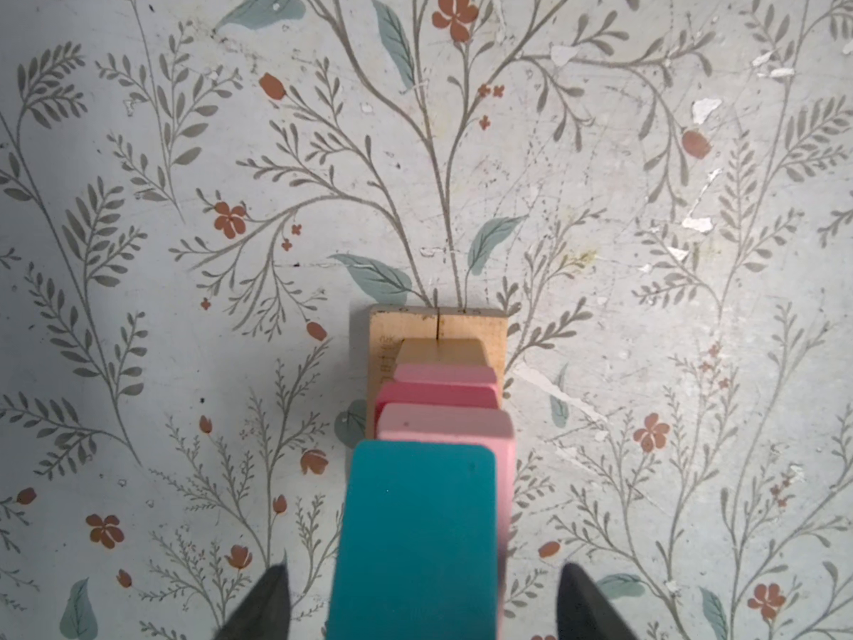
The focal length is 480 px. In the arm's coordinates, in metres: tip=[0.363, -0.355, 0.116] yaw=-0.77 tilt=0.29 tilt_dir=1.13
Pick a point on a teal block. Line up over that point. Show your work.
Teal block: pixel (415, 572)
Spot straight below the gripper: (418, 596)
Offset right in the picture: about 0.000 m
Offset up in the picture: about 0.008 m
Picture right, in the arm's axes = (cos(yaw), sin(yaw)) = (cos(-0.77), sin(-0.77)) = (0.718, -0.696)
Picture up, in the arm's axes = (-sin(yaw), cos(yaw)) = (0.696, 0.718)
Move = offset right * picture right + offset up * picture up = 0.000 * (0.718, -0.696) + 0.008 * (0.696, 0.718) = (0.006, 0.006) m
New position = tip + move = (0.363, -0.355) + (0.006, 0.006) = (0.369, -0.349) m
Length of the move = sqrt(0.006^2 + 0.006^2) = 0.008 m
Lined up already (within 0.02 m)? 0.008 < 0.02, so yes
